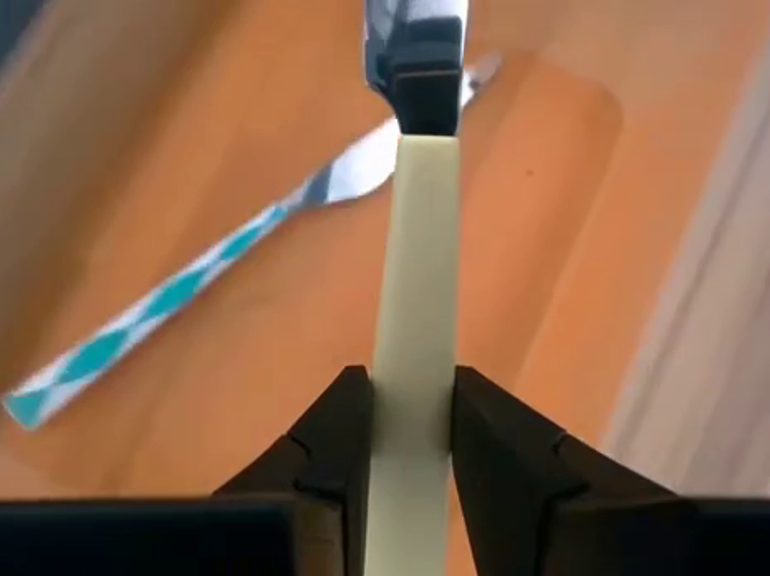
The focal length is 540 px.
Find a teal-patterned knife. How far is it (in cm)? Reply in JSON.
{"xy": [355, 174], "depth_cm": 20.6}
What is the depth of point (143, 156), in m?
0.207
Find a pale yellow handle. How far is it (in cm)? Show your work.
Position in the image: (414, 356)
Opposite edges: (373, 364), (453, 368)
Size in the image = sqrt((453 - 373)^2 + (368 - 364)^2) = 80 px
Real size: about 1.4 cm
Depth = focal length * real size / size in the image = 540 * 1.4 / 80 = 9.4 cm
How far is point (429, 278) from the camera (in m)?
0.094
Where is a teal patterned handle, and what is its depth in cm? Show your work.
Position in the image: (38, 398)
Opposite edges: (13, 417), (286, 217)
Size in the image = sqrt((286 - 13)^2 + (417 - 217)^2) = 338 px
Real size: about 11.8 cm
Depth = focal length * real size / size in the image = 540 * 11.8 / 338 = 18.9 cm
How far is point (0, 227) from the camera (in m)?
0.166
